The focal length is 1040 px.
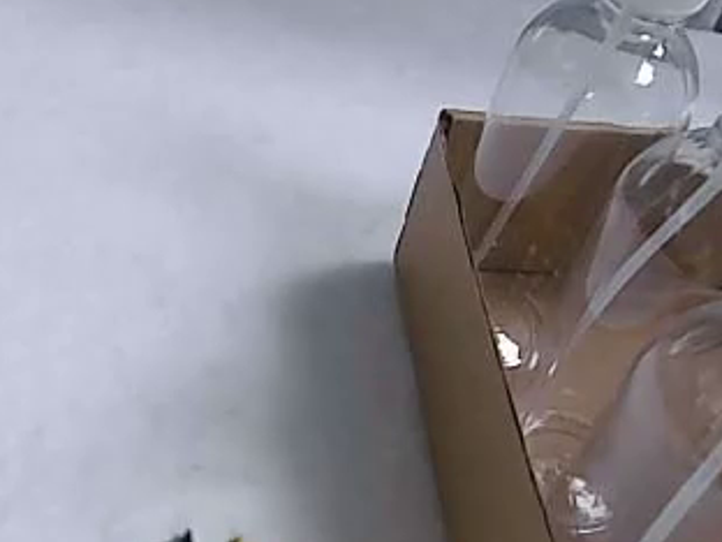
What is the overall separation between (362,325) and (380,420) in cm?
3.3

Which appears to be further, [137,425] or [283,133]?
[283,133]

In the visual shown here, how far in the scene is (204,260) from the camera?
29.2 centimetres

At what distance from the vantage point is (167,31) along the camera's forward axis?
0.36 meters

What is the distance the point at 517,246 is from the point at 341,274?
5.2 centimetres

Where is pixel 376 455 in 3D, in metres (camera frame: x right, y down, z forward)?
(0.004, 0.046, 0.257)

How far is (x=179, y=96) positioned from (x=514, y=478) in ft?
0.62

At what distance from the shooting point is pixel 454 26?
1.328 feet

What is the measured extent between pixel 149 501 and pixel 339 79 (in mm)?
184

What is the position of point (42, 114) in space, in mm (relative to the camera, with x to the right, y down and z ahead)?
(-98, -48, 321)

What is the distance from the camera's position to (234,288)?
286 mm

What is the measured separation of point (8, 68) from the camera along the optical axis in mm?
331

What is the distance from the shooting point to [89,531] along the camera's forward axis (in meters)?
0.22

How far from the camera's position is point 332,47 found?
0.38m

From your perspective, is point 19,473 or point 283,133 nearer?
point 19,473

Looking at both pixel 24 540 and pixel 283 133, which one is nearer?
pixel 24 540

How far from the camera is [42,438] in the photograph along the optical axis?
0.24 metres

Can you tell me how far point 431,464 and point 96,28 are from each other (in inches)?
7.66

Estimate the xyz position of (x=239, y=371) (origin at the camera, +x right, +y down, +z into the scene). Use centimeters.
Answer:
(-3.1, 2.6, 26.6)

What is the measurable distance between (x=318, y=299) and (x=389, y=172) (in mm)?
65

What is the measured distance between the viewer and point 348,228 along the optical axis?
31.5 centimetres
